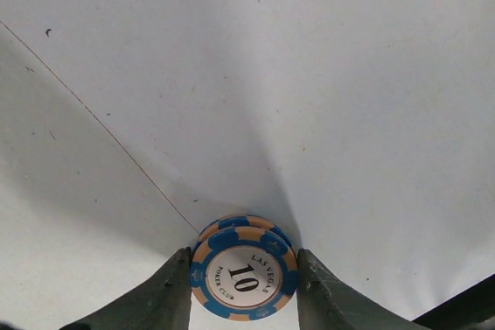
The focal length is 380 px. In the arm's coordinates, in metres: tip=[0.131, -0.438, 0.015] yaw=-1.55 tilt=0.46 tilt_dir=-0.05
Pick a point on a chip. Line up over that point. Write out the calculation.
Chip: pixel (244, 263)
Going straight down, the gripper lands at: (247, 258)
Offset right in the picture ≈ -0.001 m
Offset up in the picture ≈ 0.006 m
Picture right, in the arm's axes = (cos(yaw), sin(yaw)) = (cos(-1.55), sin(-1.55)) = (0.021, -1.000)
Picture up, in the arm's axes = (-sin(yaw), cos(yaw)) = (1.000, 0.021)
Move = offset right × picture right + offset up × picture up = -0.001 × (0.021, -1.000) + 0.006 × (1.000, 0.021) = (0.006, 0.001) m
New position = tip + move = (0.131, -0.438) + (0.006, 0.001) = (0.137, -0.437) m
Distance to move = √(0.006² + 0.001²) = 0.006 m
Lined up already (within 0.02 m)? 0.006 < 0.02, so yes
